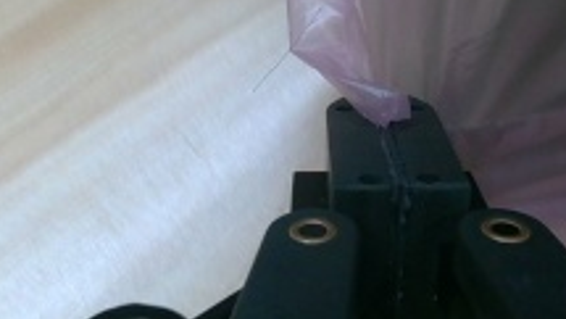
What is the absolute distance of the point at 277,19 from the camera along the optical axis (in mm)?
197

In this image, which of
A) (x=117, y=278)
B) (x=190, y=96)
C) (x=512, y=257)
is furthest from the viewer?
(x=190, y=96)

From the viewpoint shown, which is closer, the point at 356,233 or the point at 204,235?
the point at 356,233

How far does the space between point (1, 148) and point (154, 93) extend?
0.05m

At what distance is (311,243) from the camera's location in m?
0.07

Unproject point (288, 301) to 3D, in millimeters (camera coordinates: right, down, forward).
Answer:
(1, 16, 64)

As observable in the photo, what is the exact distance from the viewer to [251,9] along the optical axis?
199 mm

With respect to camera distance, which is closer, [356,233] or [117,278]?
[356,233]

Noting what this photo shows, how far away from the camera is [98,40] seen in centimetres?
19.4

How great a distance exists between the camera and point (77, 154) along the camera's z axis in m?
0.18

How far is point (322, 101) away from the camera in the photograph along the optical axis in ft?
0.60

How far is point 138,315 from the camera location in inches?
2.61

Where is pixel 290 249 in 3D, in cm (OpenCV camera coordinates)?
(0.1, 1.1, 7.4)

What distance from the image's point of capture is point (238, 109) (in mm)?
182

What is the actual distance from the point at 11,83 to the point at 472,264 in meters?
0.16

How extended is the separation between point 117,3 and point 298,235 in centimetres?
15.1

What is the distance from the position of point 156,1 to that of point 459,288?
0.16 m

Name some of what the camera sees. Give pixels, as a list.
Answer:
- bag film [375,98]
